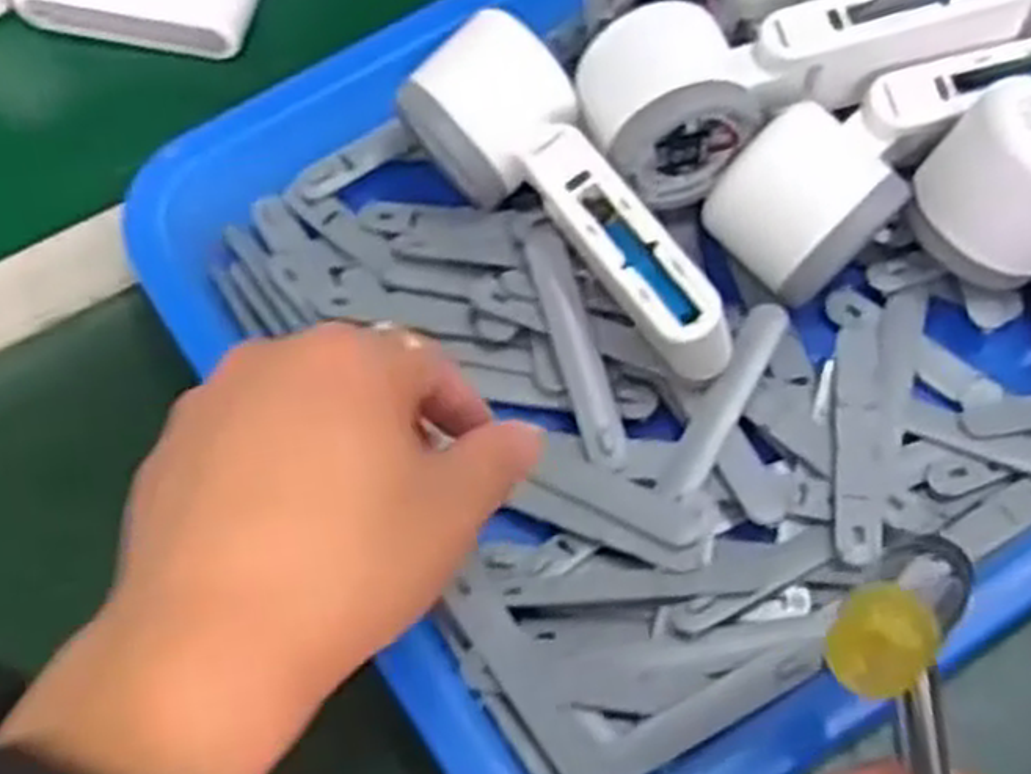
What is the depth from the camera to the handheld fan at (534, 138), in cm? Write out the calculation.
Opposite edges: (447, 39), (706, 384)
True span parallel to the image plane ≈ 15.9 cm
Apparent span = sqrt((706 - 447)^2 + (384 - 39)^2) = 431 px
Focal length ≈ 1140 px
Distance from the camera = focal length * true span / apparent span = 1140 * 15.9 / 431 = 42.1 cm
